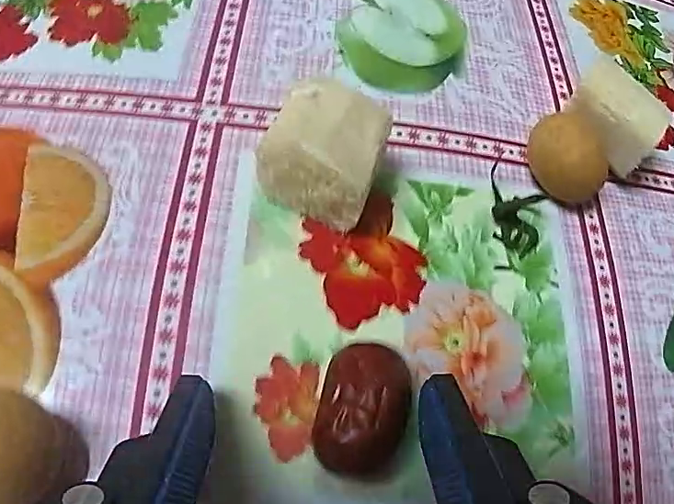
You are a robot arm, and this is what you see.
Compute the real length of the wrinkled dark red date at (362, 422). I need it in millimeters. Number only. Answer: 30
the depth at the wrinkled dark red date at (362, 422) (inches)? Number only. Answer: 4.5
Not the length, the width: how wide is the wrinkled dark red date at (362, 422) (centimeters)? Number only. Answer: 2.0
